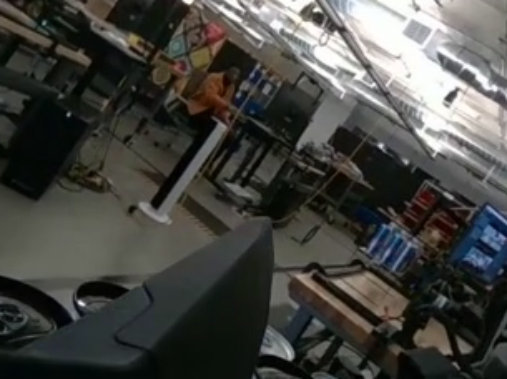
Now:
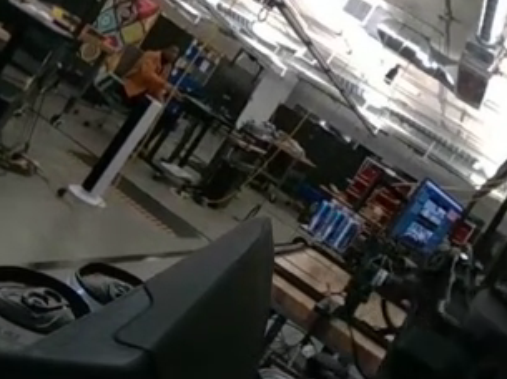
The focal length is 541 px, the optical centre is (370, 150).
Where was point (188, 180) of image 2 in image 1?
[249, 200]
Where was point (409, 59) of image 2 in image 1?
[469, 82]
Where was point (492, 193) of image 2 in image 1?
out of view
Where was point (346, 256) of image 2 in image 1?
[404, 281]
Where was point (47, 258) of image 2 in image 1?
[117, 272]
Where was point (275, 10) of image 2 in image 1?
[335, 35]
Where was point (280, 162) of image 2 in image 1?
[338, 183]
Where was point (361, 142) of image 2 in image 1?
[419, 165]
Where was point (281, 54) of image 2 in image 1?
[341, 77]
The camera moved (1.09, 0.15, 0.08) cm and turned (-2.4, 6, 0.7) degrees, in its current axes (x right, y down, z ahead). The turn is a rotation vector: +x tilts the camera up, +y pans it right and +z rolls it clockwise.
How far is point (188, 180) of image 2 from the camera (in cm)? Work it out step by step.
Same point in image 1: (249, 200)
Lens distortion: small
Without the rotation = (249, 200) rotated by (2.4, -6, -0.7) degrees = (189, 180)
Parallax in x = 189 - 188 = 1 px, too small to triangulate
Depth by eye ≈ 573.9 cm
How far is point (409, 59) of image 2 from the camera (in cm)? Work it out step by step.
Same point in image 1: (469, 82)
Lens distortion: small
Without the rotation = (469, 82) rotated by (2.4, -6, -0.7) degrees = (411, 59)
Parallax in x = 411 - 409 = 2 px, too small to triangulate
Depth by eye ≈ 569.9 cm
